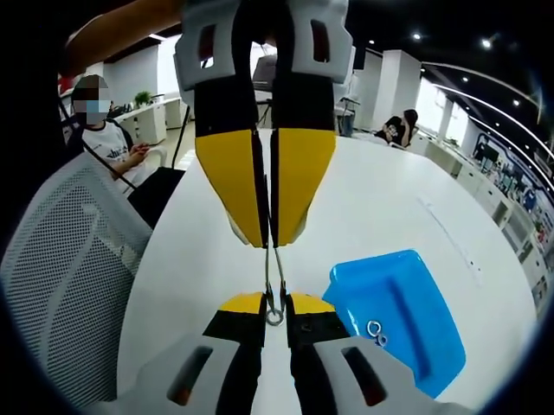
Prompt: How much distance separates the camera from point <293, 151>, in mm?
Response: 62 millimeters

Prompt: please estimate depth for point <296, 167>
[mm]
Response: 64 millimeters

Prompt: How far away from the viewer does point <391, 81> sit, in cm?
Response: 265.1 centimeters

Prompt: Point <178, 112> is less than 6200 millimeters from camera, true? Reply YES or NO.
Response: YES

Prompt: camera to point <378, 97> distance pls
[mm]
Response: 3160 millimeters

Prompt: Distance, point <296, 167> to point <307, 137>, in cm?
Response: 1.1 centimeters

